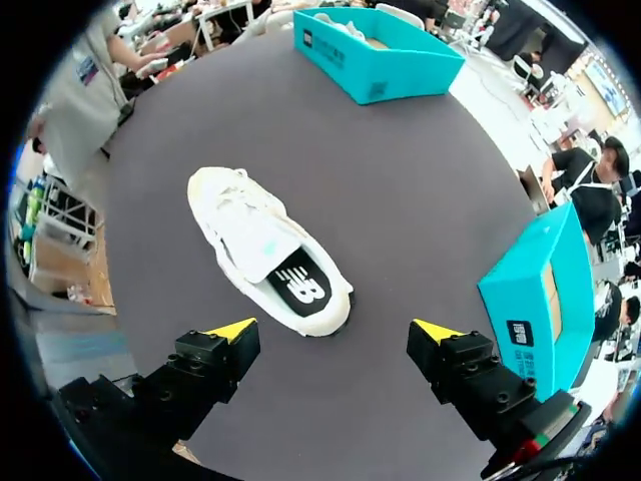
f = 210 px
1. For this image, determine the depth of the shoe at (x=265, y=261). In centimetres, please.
Roughly 19.6 centimetres from the viewpoint.
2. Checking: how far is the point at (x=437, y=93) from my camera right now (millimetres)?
It's roughly 401 millimetres from the lens.
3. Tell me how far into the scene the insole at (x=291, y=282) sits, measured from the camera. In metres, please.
It's about 0.236 metres away.
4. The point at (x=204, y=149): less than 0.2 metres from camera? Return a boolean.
false
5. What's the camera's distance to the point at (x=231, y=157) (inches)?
12.4 inches from the camera.
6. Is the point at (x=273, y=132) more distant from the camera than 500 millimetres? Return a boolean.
false
